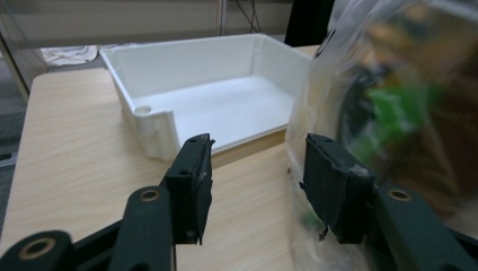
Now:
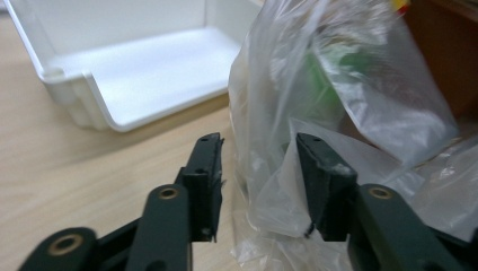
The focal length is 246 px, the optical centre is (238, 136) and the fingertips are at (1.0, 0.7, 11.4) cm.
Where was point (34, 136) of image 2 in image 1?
[112, 163]
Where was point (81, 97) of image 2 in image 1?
[159, 130]
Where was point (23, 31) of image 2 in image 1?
[116, 76]
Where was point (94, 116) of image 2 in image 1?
[164, 148]
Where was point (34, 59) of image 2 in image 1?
[127, 98]
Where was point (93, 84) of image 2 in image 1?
[171, 118]
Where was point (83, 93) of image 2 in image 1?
[162, 126]
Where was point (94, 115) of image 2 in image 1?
[164, 147]
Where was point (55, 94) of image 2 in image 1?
[141, 126]
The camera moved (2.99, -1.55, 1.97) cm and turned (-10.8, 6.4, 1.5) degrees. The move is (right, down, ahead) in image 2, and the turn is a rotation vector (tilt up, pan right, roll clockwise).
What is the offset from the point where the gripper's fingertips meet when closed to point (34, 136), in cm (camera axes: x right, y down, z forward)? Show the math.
In image 1: (112, 163)
Lens distortion: small
Corrected for the turn = (112, 163) rotated by (10.8, -6.4, -1.5) degrees = (76, 121)
Disparity in x = 76 - 34 = 42 px
Pixels from centre = 76 - 238 = -162 px
Depth = (focal length * move right - pixels from centre * move ahead) / disparity = (246 * 2.99 - (-162) * 1.97) / 42 = (735.54 - (-319.14)) / 42 = 1054.68 / 42 = 25.1 cm
Right of the camera ≈ -21.1 cm
Down from the camera ≈ 0.0 cm
Offset = (right, down, depth) - fingertips = (-21.1, 0.0, 25.1) - (1.0, 0.7, 11.4) = (-22.1, -0.7, 13.7) cm
Would closing now pinch that exact spot? no
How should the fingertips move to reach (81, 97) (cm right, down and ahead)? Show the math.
In image 1: (159, 130)
Lens distortion: small
Corrected for the turn = (159, 130) rotated by (10.8, -6.4, -1.5) degrees = (124, 84)
Disparity in x = 124 - 81 = 43 px
Pixels from centre = 124 - 238 = -114 px
Depth = (focal length * move right - pixels from centre * move ahead) / disparity = (246 * 2.99 - (-114) * 1.97) / 43 = (735.54 - (-224.58)) / 43 = 960.12 / 43 = 22.3 cm
Right of the camera ≈ -14.4 cm
Down from the camera ≈ -3.5 cm
Offset = (right, down, depth) - fingertips = (-14.4, -3.5, 22.3) - (1.0, 0.7, 11.4) = (-15.4, -4.2, 10.9) cm
Would closing now pinch that exact spot? no
